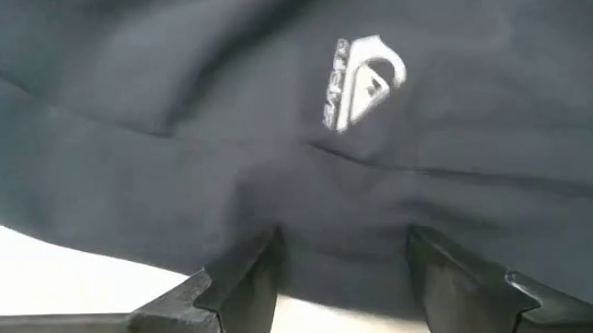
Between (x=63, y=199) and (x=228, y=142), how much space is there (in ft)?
0.197

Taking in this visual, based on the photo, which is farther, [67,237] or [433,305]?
[67,237]

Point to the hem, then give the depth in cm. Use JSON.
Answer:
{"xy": [342, 249], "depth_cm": 11.3}

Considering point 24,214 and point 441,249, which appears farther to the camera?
point 24,214

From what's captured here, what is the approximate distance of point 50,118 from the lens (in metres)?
0.131

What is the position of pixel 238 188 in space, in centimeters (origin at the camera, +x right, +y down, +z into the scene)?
(-1.9, 0.7, 11.6)

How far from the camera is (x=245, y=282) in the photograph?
0.231 ft

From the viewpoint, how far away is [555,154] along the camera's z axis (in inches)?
4.68

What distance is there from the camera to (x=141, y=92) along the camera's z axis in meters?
0.127

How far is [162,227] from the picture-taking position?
11.9cm

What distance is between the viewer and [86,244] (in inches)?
4.79

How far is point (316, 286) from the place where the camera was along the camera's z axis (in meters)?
0.114

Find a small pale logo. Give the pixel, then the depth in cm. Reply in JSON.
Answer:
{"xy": [364, 82], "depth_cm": 12.7}

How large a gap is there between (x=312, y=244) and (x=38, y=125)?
0.350 feet

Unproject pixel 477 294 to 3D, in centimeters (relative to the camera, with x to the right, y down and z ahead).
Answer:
(3.5, 2.5, 6.5)

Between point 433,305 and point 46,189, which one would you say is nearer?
point 433,305

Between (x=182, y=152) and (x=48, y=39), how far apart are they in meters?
0.067

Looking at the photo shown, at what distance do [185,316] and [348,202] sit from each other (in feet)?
0.223

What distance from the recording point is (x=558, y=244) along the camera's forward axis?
113 mm
